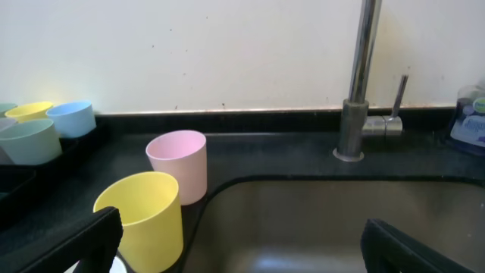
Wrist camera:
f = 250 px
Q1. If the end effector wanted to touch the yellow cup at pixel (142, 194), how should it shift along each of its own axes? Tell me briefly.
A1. You'd move 11.2cm to the left, 10.6cm down and 13.8cm forward.

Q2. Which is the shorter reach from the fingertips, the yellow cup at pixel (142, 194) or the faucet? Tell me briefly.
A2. That would be the yellow cup.

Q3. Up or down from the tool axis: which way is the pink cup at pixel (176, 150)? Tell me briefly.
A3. It's down in the gripper's frame.

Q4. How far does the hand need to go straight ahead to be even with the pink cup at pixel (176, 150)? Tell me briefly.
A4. About 21.9cm along the axis.

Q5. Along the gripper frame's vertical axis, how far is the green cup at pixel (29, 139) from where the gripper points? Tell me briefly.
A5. Move the gripper 10.1cm down.

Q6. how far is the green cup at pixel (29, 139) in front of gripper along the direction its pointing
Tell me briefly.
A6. The green cup at pixel (29, 139) is 25.3cm ahead.

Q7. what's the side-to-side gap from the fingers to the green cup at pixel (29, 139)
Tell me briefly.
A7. Estimate: 32.7cm to the left.

